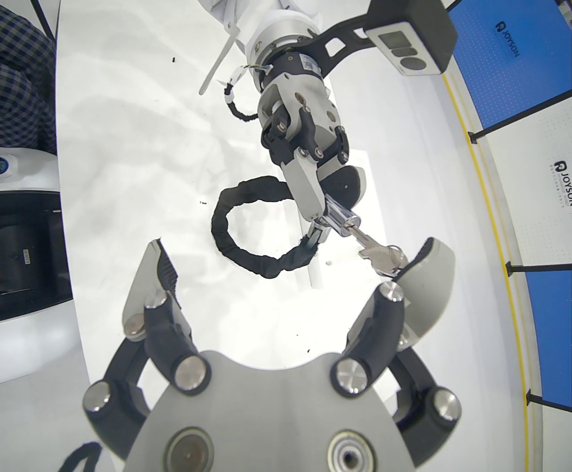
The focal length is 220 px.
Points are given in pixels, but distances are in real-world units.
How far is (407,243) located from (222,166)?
58.92 inches

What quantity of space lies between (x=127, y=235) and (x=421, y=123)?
2.347 meters

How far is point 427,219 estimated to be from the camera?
1.639m

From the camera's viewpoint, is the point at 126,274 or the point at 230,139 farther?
the point at 230,139

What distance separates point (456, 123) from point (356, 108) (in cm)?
158.1

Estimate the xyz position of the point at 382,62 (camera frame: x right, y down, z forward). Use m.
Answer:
(0.887, -1.411, 1.767)

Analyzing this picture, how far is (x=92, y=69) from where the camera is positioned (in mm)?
344

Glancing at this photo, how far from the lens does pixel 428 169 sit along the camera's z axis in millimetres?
1769

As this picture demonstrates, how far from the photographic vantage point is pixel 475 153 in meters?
2.218

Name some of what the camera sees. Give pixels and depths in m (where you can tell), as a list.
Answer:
- black cable [241, 254]
- keyhole [350, 226]: 0.154 m
- worktop [134, 134]: 0.362 m
- key [380, 256]

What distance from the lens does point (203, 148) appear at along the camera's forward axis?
16.08 inches

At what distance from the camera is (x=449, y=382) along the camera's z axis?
1427 millimetres

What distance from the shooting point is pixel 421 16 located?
0.369 feet

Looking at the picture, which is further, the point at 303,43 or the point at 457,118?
the point at 457,118

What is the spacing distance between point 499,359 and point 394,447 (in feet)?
9.537

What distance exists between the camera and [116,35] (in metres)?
0.368

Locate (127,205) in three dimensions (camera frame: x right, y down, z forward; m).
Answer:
(-0.251, -0.032, 0.343)
